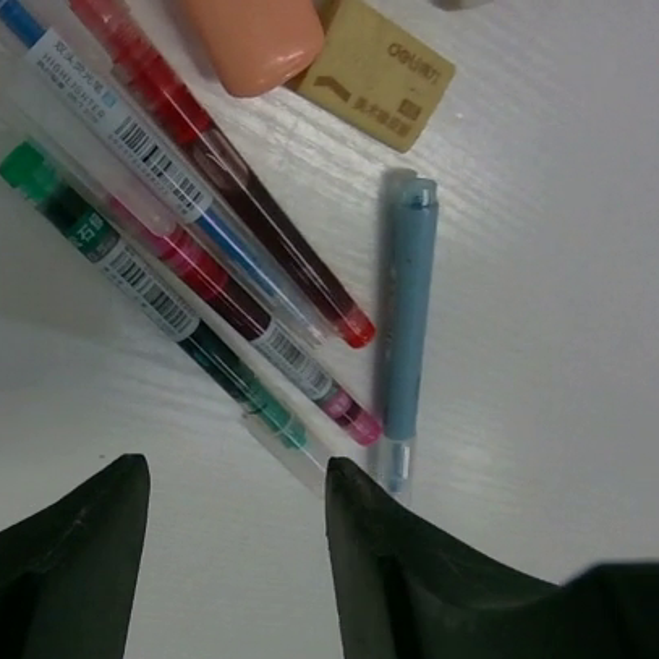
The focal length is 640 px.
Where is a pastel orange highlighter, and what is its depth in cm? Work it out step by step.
Position in the image: (259, 41)
Opposite edges: (206, 48), (321, 48)
Size in pixels = 321 - 206 = 115 px
True size: about 2.3 cm
Distance = focal length * true size / size in pixels = 640 * 2.3 / 115 = 12.8 cm
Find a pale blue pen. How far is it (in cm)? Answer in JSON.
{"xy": [413, 195], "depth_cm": 16.3}
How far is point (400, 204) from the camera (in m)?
0.165
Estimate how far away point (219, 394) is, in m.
0.185
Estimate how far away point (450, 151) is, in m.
0.164
